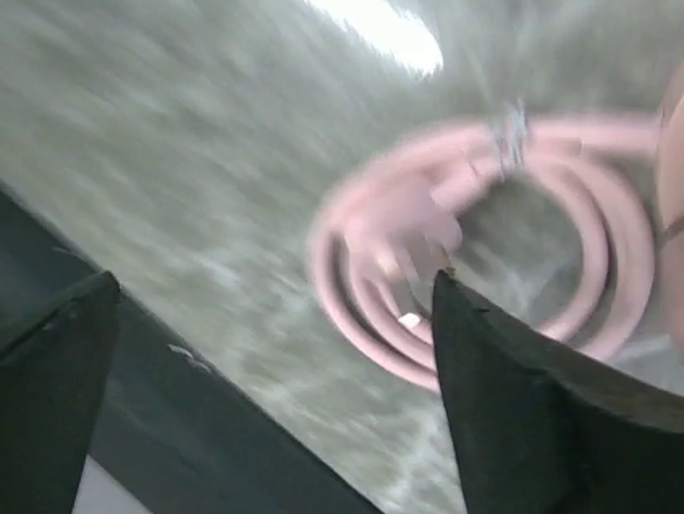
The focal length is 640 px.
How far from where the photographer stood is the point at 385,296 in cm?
23.2

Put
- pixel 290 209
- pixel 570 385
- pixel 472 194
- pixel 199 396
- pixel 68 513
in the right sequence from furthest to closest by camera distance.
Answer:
1. pixel 199 396
2. pixel 290 209
3. pixel 472 194
4. pixel 68 513
5. pixel 570 385

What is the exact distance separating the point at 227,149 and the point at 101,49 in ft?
0.222

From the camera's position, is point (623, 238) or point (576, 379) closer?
point (576, 379)

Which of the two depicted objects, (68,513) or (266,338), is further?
(266,338)

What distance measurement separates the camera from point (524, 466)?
3.59 inches

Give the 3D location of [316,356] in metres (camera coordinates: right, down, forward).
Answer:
(-0.011, 0.041, 0.270)

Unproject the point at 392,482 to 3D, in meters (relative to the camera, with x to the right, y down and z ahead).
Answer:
(0.021, 0.097, 0.283)

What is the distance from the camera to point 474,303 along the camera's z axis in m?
0.124

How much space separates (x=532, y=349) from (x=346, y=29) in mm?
139

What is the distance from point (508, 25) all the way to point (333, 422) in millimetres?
178

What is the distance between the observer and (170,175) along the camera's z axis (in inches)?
10.19

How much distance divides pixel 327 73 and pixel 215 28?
4.6 cm

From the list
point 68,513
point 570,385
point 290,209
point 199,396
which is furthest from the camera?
point 199,396

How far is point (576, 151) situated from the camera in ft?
0.623

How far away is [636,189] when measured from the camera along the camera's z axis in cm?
19.2

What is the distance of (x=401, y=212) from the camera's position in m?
0.202

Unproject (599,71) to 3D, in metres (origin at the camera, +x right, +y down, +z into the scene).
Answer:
(0.073, -0.053, 0.183)

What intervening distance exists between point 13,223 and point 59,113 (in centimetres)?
7.4

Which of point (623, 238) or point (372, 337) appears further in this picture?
point (372, 337)

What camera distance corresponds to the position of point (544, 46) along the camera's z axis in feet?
0.607

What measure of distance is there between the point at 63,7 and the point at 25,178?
91 millimetres

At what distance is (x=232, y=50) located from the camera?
223 millimetres
